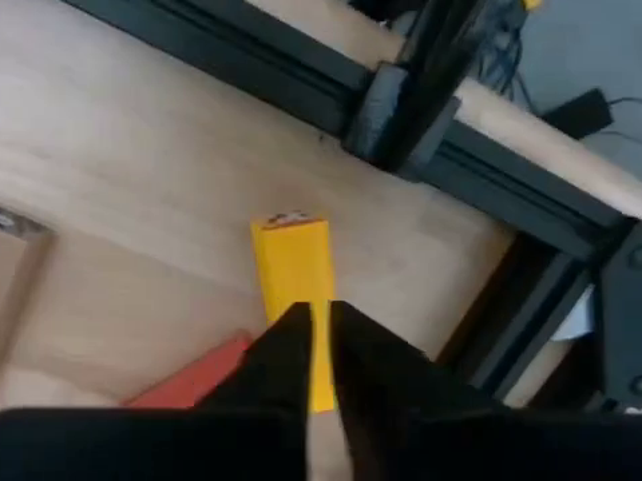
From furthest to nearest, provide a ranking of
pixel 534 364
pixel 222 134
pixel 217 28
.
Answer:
pixel 534 364
pixel 222 134
pixel 217 28

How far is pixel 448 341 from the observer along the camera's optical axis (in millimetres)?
171

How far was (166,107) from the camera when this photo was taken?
122 mm

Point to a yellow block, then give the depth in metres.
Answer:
[293, 261], 0.129 metres

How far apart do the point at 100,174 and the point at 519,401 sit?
185 millimetres

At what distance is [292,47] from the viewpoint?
0.109 metres

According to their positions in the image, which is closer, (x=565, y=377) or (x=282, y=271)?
(x=282, y=271)

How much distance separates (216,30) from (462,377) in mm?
142

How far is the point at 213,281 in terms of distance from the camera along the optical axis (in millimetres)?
144

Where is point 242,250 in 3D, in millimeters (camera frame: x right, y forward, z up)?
(-26, 142, -3)

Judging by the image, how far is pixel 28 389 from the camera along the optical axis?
145 millimetres

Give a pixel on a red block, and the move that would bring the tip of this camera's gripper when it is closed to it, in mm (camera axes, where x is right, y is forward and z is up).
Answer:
[193, 381], offset (-46, 40, -31)

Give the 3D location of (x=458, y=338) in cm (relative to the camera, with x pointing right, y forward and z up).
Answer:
(5.2, 17.0, -3.8)

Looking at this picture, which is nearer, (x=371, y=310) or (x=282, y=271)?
(x=282, y=271)

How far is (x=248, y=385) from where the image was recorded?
0.062 metres

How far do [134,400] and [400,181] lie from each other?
12.3 centimetres

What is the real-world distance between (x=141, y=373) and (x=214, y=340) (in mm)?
30

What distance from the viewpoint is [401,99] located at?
11.5cm

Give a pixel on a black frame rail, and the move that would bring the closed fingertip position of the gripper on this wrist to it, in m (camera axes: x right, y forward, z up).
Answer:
[253, 60], offset (-0.018, 0.000, 0.065)

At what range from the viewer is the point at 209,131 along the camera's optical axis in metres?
0.127
